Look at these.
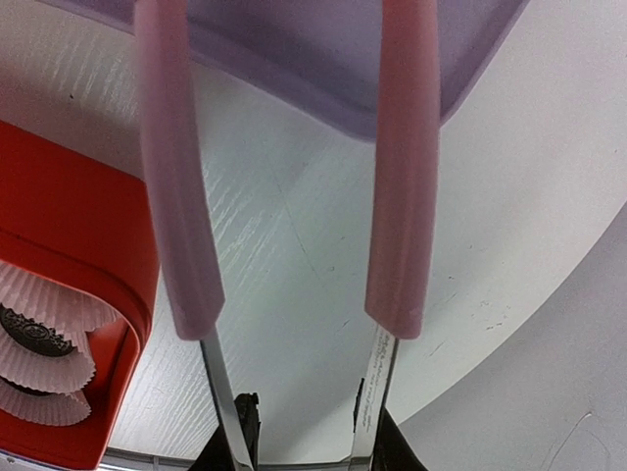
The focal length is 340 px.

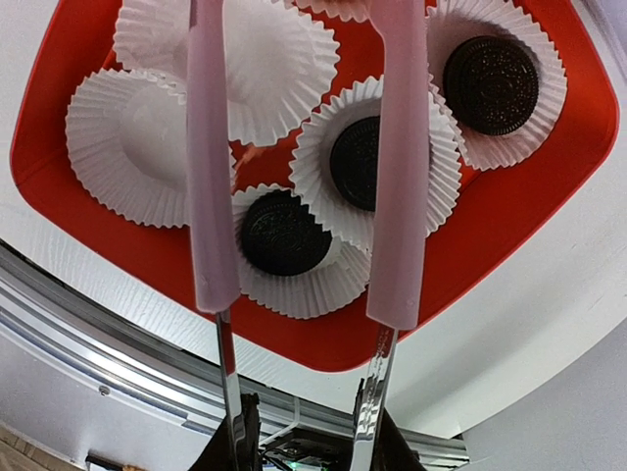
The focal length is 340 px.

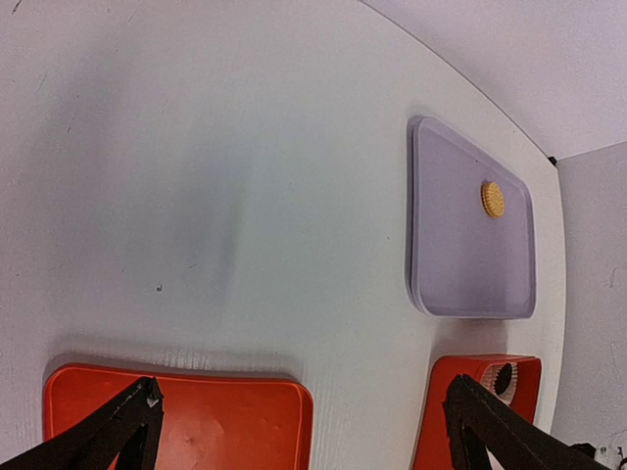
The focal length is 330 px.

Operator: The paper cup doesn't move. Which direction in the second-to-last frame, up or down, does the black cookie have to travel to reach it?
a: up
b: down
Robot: a
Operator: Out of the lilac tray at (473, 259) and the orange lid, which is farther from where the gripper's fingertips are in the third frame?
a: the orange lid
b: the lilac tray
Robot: b
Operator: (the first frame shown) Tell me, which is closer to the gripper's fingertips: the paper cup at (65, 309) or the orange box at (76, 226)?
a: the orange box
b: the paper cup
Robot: a
